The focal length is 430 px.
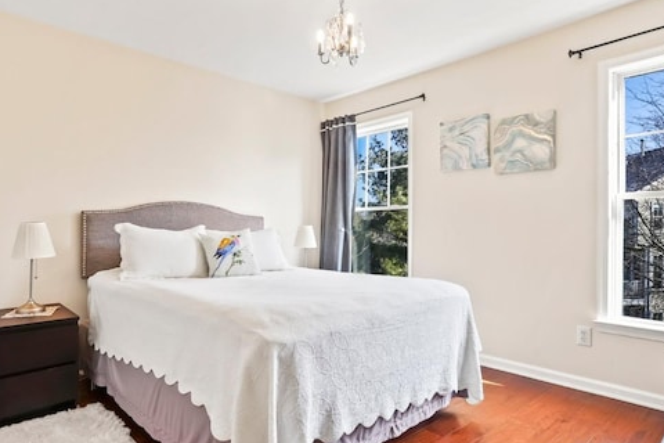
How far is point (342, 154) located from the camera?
4436 millimetres

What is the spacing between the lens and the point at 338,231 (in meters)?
4.41

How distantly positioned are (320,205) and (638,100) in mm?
2908

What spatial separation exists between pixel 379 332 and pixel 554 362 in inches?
71.3

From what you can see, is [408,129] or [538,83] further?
[408,129]

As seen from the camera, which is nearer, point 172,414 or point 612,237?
point 172,414

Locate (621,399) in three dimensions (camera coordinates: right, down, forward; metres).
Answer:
(1.79, 1.10, 2.77)

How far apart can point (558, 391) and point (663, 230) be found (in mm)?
1221

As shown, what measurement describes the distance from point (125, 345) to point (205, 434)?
90 centimetres

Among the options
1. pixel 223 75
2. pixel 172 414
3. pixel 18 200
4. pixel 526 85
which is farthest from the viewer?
pixel 223 75

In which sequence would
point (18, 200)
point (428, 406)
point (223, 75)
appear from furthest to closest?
point (223, 75), point (18, 200), point (428, 406)

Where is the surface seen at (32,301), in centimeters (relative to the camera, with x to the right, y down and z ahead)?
(-191, 51, 262)

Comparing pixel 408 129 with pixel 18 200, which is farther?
pixel 408 129

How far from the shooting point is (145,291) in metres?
2.29

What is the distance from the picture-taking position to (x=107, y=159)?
3157 mm

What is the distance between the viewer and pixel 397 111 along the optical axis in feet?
13.4

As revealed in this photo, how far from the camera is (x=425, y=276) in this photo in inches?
152

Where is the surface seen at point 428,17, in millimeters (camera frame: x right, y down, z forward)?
(640, -1375, 2909)

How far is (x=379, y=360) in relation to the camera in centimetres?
195

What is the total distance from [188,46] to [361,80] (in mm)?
1664

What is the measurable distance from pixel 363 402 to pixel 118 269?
2140 mm

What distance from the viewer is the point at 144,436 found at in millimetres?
2115

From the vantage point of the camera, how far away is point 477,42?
10.9ft
